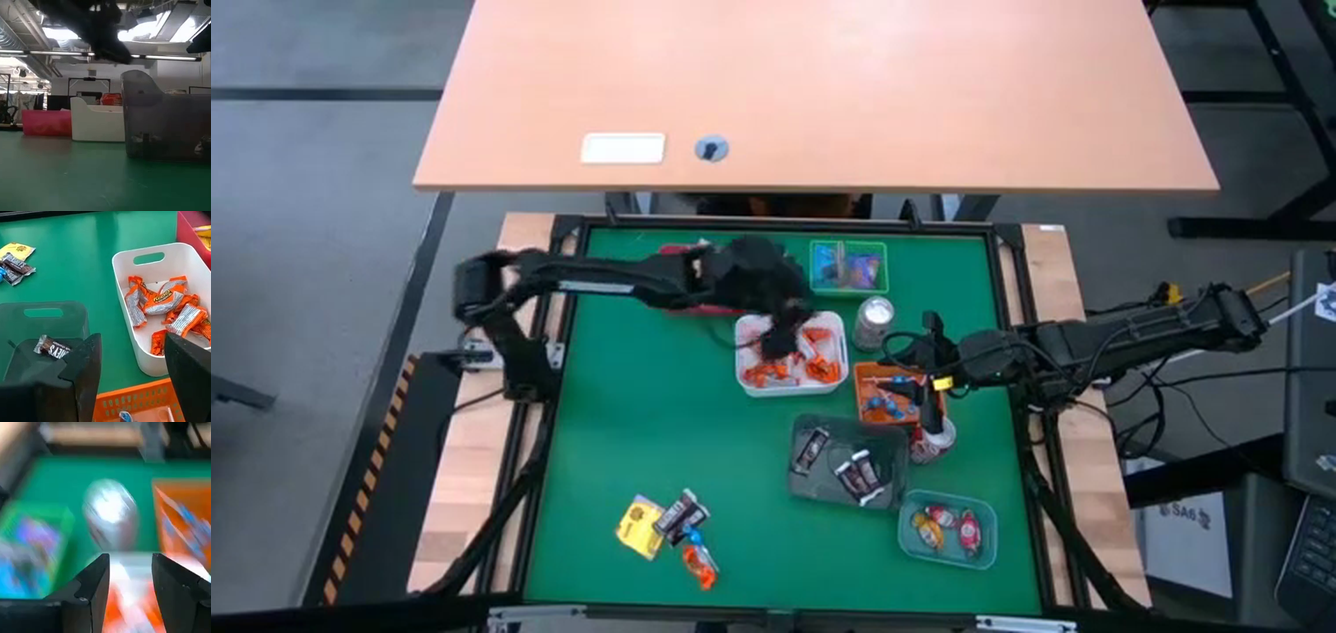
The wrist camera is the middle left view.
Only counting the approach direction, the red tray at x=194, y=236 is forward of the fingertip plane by 31 cm.
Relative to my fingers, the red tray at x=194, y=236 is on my right.
